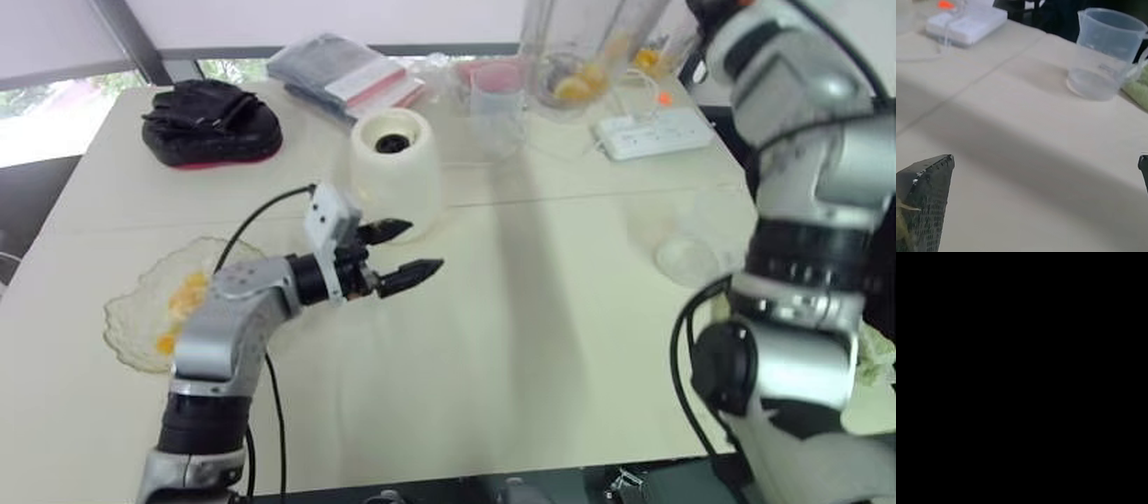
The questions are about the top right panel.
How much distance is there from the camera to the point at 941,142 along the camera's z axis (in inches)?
11.86

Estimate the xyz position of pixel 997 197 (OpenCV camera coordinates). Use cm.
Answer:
(-2.2, 6.5, 25.6)

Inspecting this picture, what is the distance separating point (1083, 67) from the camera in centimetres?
42.4

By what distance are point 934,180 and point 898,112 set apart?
0.275 meters

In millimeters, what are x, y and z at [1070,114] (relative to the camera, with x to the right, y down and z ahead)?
(66, -15, 396)

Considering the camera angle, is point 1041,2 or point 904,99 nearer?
point 904,99

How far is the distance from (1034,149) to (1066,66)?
25.0 centimetres

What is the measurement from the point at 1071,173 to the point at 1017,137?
0.073 metres

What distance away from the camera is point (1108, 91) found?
436 millimetres

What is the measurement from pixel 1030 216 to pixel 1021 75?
266 millimetres

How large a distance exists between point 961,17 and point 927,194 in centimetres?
49.6

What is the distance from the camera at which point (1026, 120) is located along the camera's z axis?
36.2 cm

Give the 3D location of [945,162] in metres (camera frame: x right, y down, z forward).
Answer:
(-0.025, 0.012, 0.092)

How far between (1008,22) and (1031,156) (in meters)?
0.443

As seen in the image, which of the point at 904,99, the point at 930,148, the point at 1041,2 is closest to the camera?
the point at 930,148

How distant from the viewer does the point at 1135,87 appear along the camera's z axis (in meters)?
0.456

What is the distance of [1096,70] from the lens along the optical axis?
417mm

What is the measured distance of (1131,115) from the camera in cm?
43.3

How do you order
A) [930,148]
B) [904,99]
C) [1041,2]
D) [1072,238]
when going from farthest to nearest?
[1041,2], [904,99], [930,148], [1072,238]

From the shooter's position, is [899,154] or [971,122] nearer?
[899,154]

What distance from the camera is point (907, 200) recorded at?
0.200 ft

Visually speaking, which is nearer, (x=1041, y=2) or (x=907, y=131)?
(x=907, y=131)

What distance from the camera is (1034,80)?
0.454 metres
